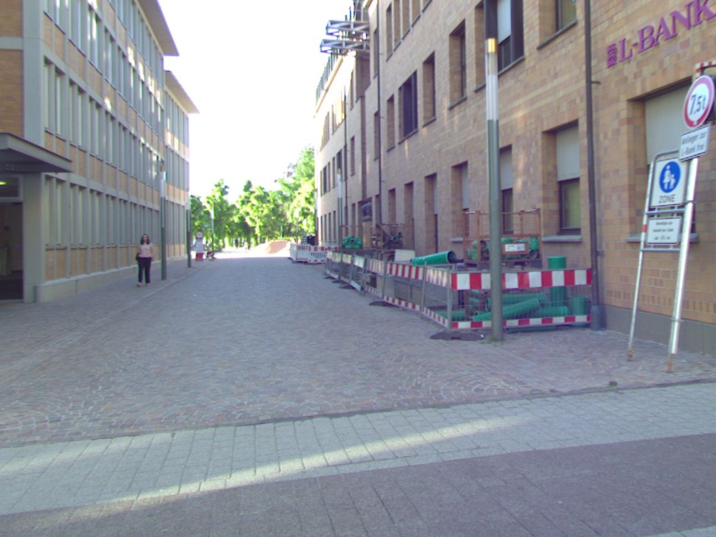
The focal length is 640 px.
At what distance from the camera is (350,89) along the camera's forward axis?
36.9 meters

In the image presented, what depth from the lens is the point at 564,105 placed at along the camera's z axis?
11.2 metres

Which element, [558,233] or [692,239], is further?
[558,233]

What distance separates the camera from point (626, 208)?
9.48 m

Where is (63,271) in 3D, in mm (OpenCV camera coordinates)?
(-8780, 59, 20044)

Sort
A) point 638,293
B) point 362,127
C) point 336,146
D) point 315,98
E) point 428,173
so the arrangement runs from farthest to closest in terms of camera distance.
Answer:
point 315,98
point 336,146
point 362,127
point 428,173
point 638,293

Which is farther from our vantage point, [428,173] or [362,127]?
[362,127]

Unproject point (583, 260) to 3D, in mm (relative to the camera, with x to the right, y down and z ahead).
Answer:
(3916, -131, 10763)

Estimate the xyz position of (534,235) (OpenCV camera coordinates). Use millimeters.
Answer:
(3085, -555, 10901)

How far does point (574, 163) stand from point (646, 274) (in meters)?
3.24

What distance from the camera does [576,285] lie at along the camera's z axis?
1009cm

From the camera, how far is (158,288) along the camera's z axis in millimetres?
23070

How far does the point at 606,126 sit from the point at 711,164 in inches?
108

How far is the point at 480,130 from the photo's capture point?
15607 mm

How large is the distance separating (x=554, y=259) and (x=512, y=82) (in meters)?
4.71

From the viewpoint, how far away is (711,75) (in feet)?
22.1

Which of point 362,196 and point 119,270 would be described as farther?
point 362,196

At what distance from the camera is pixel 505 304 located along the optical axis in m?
9.54

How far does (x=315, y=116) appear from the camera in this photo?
182 feet

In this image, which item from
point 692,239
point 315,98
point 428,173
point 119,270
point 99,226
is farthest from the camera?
point 315,98

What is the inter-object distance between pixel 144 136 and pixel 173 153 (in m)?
16.1

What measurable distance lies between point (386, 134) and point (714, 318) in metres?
20.4

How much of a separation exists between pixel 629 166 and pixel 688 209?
2406 mm
